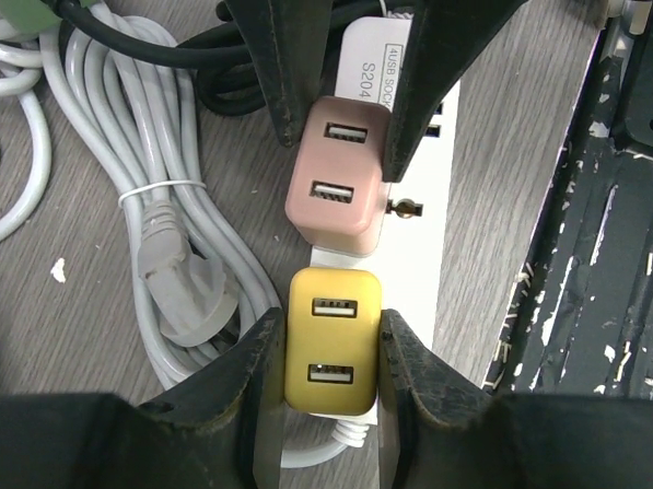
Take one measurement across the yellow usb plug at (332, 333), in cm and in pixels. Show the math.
Real size ≈ 3.9 cm
Edge pixels: (327, 414), (337, 269)
Apparent size = √((337 - 327)² + (414 - 269)²) = 145 px
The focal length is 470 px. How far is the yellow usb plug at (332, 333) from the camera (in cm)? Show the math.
Distance from the camera = focal length × real size / apparent size = 470 × 3.9 / 145 = 12.6 cm
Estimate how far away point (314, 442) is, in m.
0.198
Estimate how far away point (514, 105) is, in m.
0.219
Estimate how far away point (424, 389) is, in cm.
8.3
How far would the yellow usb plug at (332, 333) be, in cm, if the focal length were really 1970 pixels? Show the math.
Distance from the camera = focal length × real size / apparent size = 1970 × 3.9 / 145 = 53.0 cm
